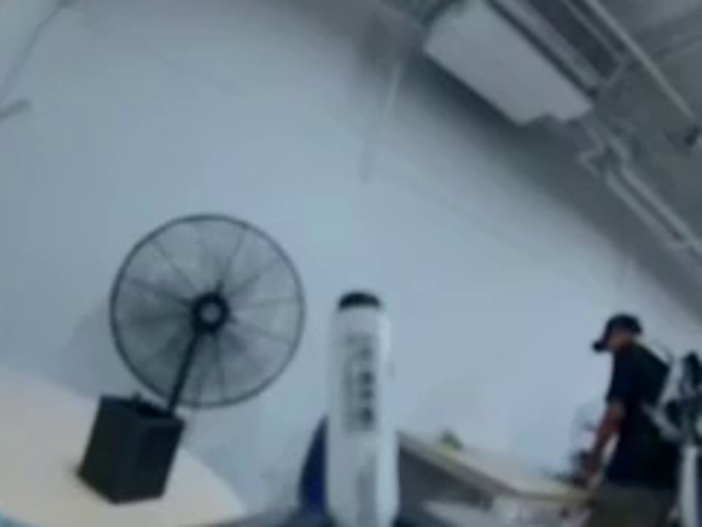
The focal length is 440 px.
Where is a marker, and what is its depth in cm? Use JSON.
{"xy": [362, 423], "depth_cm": 11.0}
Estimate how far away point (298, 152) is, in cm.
219.6
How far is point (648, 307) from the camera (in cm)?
365.0
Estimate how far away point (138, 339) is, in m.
1.590
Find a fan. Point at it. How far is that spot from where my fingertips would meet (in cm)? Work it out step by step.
Where the fingertips would meet: at (386, 492), depth ≈ 11.0 cm
Fan: at (208, 310), depth ≈ 168.4 cm
Forward = object depth - fingertip depth = 168.4 - 11.0 = 157.4 cm
Right of the fingertips ≈ -59.5 cm
Down from the fingertips ≈ 2.1 cm
Straight-line distance = √(forward² + right² + down²) = √(157.4² + (-59.5)² + 2.1²) = 168.3 cm
